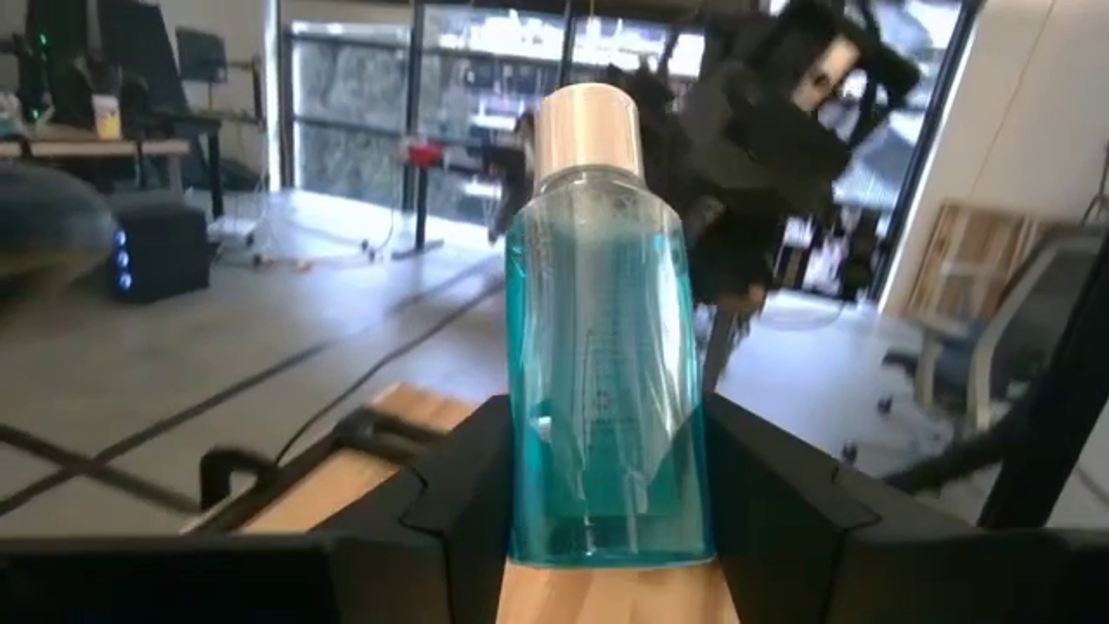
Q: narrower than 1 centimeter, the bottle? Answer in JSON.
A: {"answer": false}
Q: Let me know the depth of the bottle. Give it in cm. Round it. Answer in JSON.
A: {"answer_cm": 9}
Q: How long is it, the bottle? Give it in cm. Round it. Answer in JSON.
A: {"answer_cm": 9}
